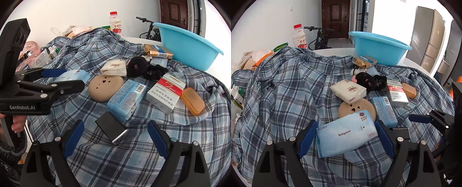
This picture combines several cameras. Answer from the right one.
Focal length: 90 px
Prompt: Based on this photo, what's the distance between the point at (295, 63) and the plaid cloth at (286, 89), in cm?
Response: The direct distance between the point at (295, 63) and the plaid cloth at (286, 89) works out to 8.8 cm.

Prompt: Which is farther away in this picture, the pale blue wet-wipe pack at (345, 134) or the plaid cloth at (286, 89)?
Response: Of the pale blue wet-wipe pack at (345, 134) and the plaid cloth at (286, 89), the one farther from the camera is the plaid cloth.

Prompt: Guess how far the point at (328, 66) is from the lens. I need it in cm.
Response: Looking through the camera, the point at (328, 66) is about 28.4 cm away.

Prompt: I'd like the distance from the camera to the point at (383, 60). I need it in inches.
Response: Seen from the camera, the point at (383, 60) lies at a depth of 12.2 in.

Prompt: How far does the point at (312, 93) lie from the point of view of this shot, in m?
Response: Seen from the camera, the point at (312, 93) lies at a depth of 0.214 m.

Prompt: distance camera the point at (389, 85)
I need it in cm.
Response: Along the camera's viewing axis, the point at (389, 85) is 23.1 cm out.

